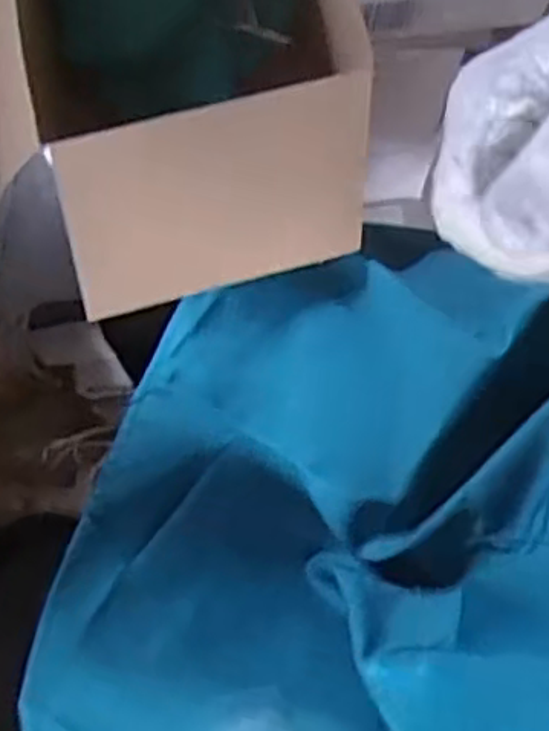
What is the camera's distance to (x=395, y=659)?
1.427 ft

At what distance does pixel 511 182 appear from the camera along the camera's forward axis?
0.28m

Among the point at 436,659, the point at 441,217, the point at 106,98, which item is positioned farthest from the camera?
the point at 106,98

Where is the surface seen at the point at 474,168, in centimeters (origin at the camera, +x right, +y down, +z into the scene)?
(6.7, -6.6, 29.9)

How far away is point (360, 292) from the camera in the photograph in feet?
1.61

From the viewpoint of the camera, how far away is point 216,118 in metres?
0.49

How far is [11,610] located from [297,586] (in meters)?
0.15

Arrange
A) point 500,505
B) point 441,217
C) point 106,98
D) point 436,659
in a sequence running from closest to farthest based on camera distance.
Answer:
point 441,217 → point 436,659 → point 500,505 → point 106,98

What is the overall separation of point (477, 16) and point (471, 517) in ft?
1.42

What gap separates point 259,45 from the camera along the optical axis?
0.69 meters

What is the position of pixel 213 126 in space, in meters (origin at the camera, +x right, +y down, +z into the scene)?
(-0.034, -0.133, 0.495)

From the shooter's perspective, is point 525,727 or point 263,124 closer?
point 525,727

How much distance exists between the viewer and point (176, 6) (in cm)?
67.5

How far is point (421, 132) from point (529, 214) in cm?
64.7

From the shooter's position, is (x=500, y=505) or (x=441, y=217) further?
(x=500, y=505)

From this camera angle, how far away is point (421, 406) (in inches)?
18.47

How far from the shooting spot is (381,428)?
480 millimetres

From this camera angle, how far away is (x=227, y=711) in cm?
44.1

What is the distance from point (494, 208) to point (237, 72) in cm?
45.6

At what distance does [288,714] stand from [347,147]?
292 millimetres

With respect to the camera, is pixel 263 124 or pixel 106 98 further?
pixel 106 98

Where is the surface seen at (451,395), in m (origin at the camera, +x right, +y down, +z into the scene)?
(0.089, 0.014, 0.461)
